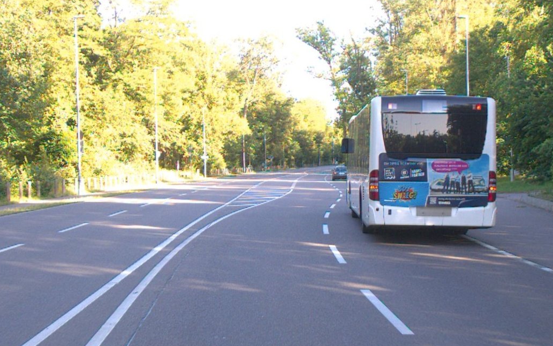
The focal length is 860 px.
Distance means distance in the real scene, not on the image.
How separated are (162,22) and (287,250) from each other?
6530cm

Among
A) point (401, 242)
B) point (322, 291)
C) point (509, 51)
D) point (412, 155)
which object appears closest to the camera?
point (322, 291)

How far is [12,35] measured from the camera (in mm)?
37587

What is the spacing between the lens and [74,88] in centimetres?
6084

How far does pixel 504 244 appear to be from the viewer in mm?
17702

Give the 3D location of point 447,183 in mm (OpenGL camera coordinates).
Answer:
(3244, -188, -16524)

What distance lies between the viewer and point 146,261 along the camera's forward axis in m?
14.2

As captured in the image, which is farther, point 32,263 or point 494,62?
point 494,62

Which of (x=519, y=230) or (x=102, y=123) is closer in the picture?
(x=519, y=230)

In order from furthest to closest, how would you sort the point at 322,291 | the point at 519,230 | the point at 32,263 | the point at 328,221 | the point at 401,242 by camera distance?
1. the point at 328,221
2. the point at 519,230
3. the point at 401,242
4. the point at 32,263
5. the point at 322,291

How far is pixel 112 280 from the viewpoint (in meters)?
11.8

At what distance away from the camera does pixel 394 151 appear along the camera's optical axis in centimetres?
1656

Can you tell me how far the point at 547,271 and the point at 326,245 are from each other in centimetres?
520

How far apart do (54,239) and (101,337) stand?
34.4ft

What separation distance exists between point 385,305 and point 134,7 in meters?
71.5

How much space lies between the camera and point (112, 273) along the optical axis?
12.6m

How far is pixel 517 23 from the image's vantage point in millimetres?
72249

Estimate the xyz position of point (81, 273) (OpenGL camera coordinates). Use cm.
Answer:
(-284, -139, -1252)

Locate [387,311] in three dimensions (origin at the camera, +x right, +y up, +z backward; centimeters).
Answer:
(121, -144, -947)

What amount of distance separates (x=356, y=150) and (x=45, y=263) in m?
12.1

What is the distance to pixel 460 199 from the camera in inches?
650

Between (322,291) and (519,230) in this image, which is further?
(519,230)

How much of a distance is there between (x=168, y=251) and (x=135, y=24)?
63.6 metres
